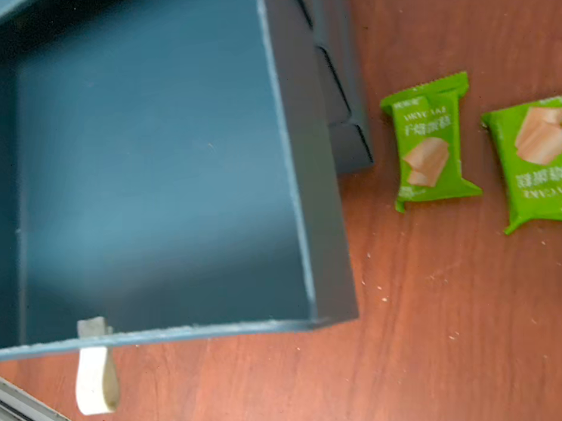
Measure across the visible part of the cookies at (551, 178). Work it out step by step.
Physical size ≈ 6.7 cm
Edge pixels: (535, 101), (561, 221)
Size in pixels = sqrt((561 - 535)^2 + (221 - 101)^2) = 123 px
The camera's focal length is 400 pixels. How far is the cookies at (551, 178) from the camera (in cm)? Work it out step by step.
Distance from the camera = focal length * physical size / size in pixels = 400 * 6.7 / 123 = 21.8 cm
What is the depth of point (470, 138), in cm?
26.3
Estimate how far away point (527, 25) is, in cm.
25.8
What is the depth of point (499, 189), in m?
0.251
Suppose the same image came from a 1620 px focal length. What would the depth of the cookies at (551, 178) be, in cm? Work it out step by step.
Distance from the camera = focal length * physical size / size in pixels = 1620 * 6.7 / 123 = 88.2 cm
